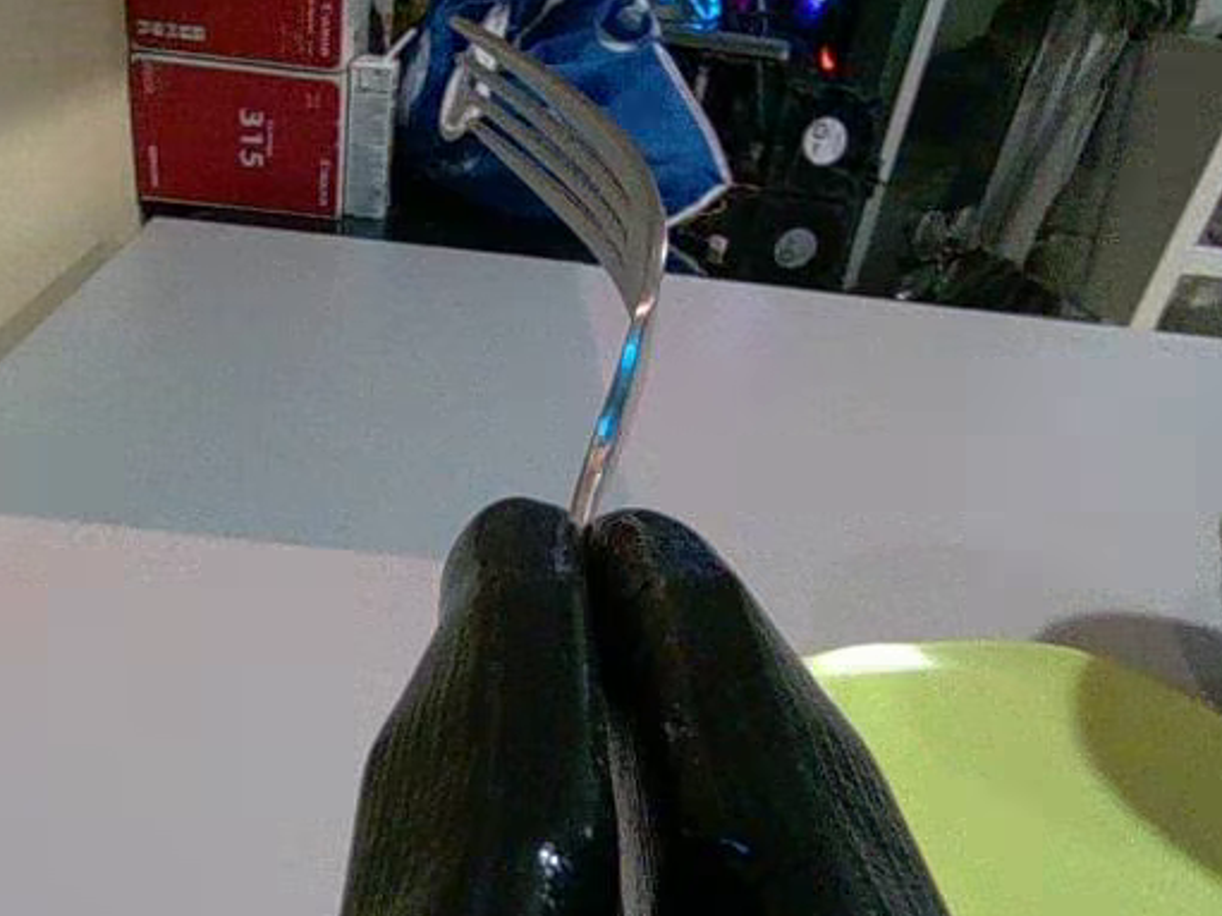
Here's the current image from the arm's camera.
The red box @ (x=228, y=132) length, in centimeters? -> That's around 14.5 centimeters.
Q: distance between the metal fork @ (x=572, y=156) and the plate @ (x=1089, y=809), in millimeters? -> Around 256 millimeters.
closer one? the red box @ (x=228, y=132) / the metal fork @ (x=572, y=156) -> The metal fork.
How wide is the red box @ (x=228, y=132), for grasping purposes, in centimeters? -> 9.7 centimeters wide.
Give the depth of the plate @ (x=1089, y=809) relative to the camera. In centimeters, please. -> Roughly 27.2 centimeters.
